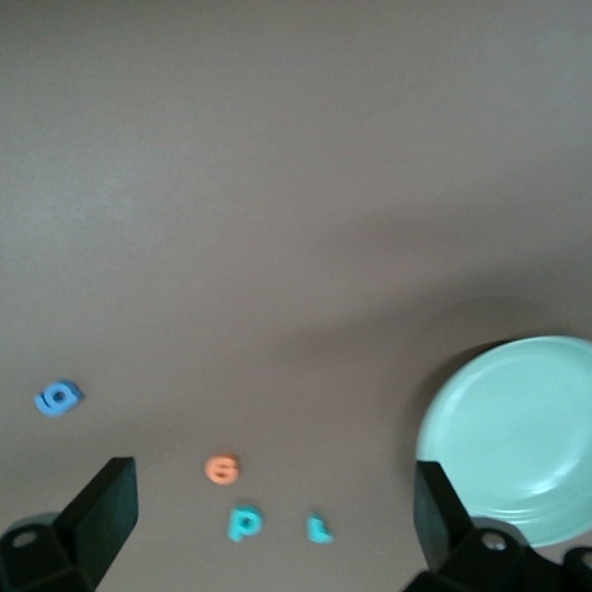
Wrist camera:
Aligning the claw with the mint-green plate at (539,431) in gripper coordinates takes 21.6 cm right and 8.8 cm down.
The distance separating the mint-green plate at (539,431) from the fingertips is 34.1 cm.
